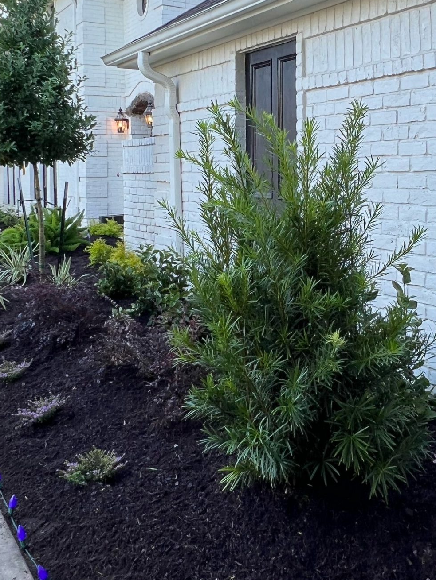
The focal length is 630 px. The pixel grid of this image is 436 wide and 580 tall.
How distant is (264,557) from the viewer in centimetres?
241

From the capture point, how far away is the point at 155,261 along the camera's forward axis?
590 cm

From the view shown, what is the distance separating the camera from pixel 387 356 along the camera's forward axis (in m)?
2.18

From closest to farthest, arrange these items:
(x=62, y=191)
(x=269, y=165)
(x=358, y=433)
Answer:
(x=358, y=433) → (x=269, y=165) → (x=62, y=191)

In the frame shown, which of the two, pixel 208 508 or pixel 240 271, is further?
pixel 208 508

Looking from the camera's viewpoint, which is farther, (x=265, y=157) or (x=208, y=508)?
(x=265, y=157)

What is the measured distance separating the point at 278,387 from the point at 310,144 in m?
0.93

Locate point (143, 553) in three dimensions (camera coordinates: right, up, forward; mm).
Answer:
(-275, -1010, 2592)

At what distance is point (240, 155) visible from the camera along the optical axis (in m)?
2.46

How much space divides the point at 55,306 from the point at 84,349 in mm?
558

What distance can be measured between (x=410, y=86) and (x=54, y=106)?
482 centimetres

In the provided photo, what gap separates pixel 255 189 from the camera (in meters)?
2.46

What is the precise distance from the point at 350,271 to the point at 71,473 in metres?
1.76

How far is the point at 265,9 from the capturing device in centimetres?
472

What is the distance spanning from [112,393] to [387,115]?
8.20ft

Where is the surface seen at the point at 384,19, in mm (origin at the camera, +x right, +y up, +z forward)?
(1087, 1780, 3872)

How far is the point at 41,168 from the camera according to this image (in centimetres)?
1373

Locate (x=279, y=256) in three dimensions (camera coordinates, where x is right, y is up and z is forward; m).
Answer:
(0.23, 0.12, 2.28)

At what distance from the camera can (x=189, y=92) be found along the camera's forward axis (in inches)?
266

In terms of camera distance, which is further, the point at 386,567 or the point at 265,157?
the point at 265,157

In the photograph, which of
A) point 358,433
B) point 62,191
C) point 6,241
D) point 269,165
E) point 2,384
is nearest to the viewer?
point 358,433

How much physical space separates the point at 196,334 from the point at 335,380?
61.0 inches

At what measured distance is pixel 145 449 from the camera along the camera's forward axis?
3390 mm
